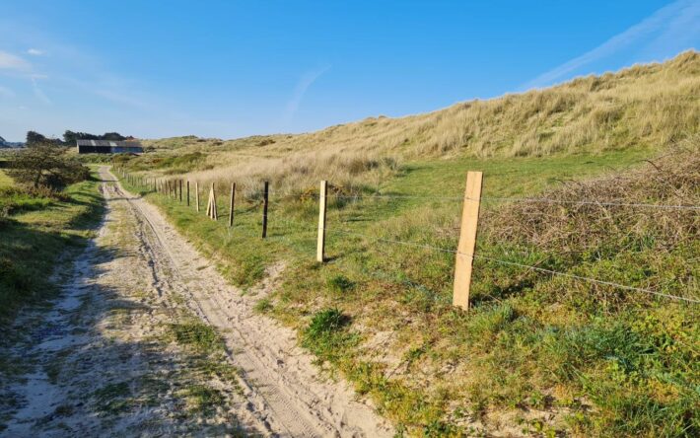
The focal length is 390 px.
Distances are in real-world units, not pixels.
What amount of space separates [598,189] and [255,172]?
20.0m

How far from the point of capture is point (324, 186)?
8539 mm

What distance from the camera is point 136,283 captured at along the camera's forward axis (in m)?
8.49

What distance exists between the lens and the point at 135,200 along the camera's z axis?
2862 centimetres

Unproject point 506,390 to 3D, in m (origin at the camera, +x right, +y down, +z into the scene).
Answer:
(1.43, 1.57, 3.54)

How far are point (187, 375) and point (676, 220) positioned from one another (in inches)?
259

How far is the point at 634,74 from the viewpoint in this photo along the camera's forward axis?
2869 centimetres

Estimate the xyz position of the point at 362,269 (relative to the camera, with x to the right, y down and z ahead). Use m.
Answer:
(0.23, 0.93, 7.10)

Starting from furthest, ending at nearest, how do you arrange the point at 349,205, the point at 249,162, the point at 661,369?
the point at 249,162 > the point at 349,205 > the point at 661,369

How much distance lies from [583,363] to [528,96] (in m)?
25.8

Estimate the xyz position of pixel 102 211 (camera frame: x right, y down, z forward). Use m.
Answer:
(-14.09, -0.42, 21.95)

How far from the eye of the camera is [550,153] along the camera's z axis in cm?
1692

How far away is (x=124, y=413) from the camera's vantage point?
3.93 metres

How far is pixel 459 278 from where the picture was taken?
16.5ft

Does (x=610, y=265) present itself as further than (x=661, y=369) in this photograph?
Yes

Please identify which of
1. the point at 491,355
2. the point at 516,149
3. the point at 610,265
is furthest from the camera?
the point at 516,149

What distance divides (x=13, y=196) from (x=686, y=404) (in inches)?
1082

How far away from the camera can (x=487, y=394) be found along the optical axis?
358cm

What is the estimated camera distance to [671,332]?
3562 mm

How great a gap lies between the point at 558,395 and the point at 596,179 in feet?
17.5

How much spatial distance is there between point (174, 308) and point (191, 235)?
7.12m

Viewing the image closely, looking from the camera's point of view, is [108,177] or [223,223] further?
[108,177]
